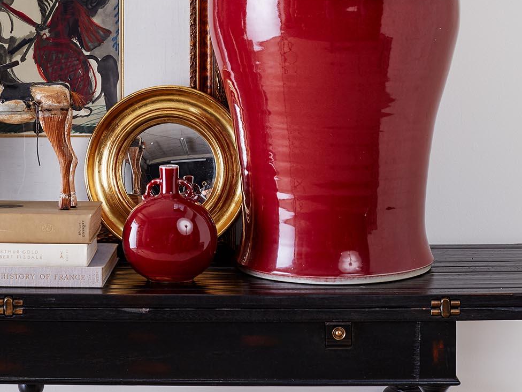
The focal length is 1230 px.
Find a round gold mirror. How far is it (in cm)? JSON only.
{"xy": [159, 144], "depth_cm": 209.4}
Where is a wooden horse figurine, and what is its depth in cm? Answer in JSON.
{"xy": [5, 106], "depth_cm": 197.5}
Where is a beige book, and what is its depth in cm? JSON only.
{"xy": [24, 273], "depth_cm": 184.3}
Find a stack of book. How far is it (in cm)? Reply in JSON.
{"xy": [18, 246], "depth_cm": 184.7}
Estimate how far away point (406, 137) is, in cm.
183.0
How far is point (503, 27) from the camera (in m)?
2.166
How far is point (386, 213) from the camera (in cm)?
182.8
